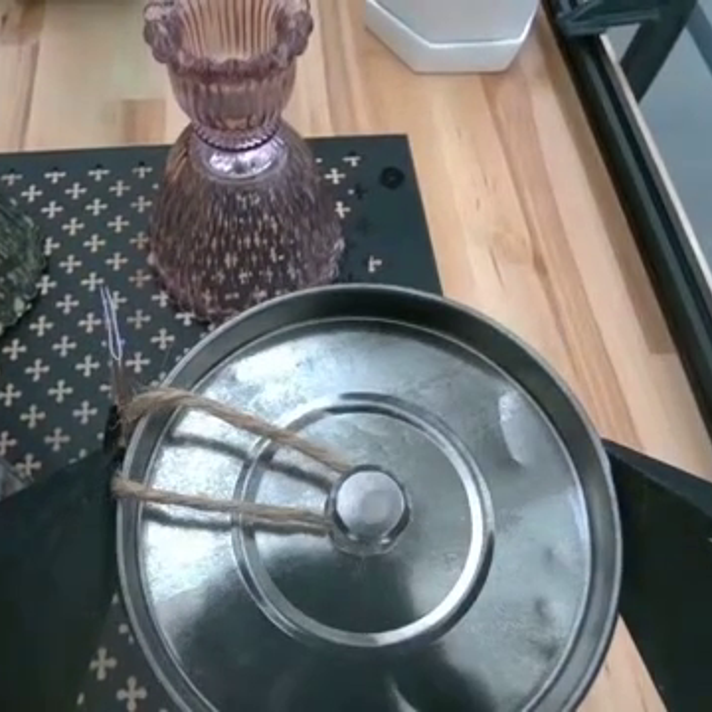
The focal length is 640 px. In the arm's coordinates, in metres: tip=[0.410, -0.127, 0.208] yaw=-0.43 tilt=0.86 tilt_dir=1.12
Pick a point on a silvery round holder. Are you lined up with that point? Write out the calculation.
Silvery round holder: pixel (366, 503)
Where the gripper would land if lowered straight down: (356, 470)
Offset right in the picture ≈ 0.001 m
Offset up in the picture ≈ -0.006 m
Picture right, in the arm's axes = (cos(yaw), sin(yaw)) = (cos(-0.43), sin(-0.43)) = (0.909, -0.417)
Picture up, in the arm's axes = (-sin(yaw), cos(yaw)) = (0.417, 0.909)
Move = offset right × picture right + offset up × picture up = 0.001 × (0.909, -0.417) + (-0.006) × (0.417, 0.909) = (-0.002, -0.006) m
Goal = tip + move = (0.410, -0.127) + (-0.002, -0.006) = (0.408, -0.133) m
Length of the move = √((-0.002)² + (-0.006)²) = 0.006 m
Lined up (within 0.02 m)? 0.006 < 0.02, so yes
